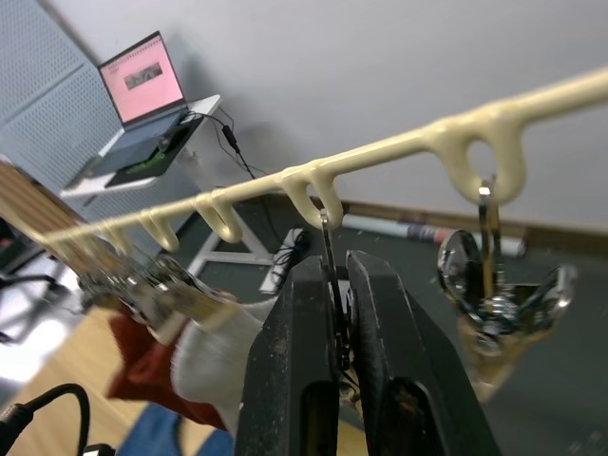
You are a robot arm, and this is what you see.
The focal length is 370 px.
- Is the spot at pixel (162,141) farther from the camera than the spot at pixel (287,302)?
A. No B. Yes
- B
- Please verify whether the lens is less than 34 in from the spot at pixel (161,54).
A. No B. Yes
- A
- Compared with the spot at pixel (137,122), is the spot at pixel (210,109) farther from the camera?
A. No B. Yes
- A
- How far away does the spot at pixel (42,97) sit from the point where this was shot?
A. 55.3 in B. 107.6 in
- A
